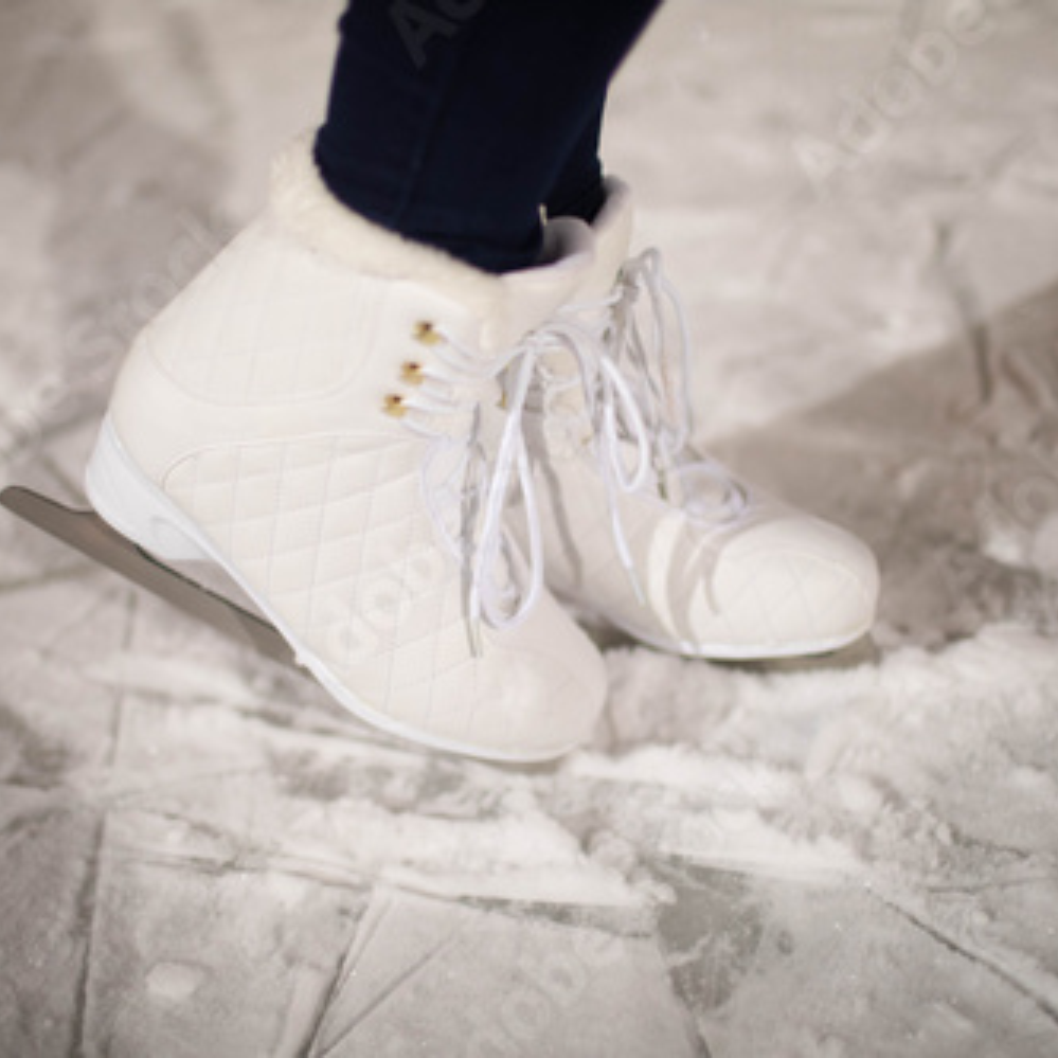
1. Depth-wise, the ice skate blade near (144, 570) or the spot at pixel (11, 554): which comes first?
ice skate blade near (144, 570)
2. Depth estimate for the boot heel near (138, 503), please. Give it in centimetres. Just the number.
56.1
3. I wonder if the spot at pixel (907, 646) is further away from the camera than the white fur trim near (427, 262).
Yes.
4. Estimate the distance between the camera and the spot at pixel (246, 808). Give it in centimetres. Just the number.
58.2
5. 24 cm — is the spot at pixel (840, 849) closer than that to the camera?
No.
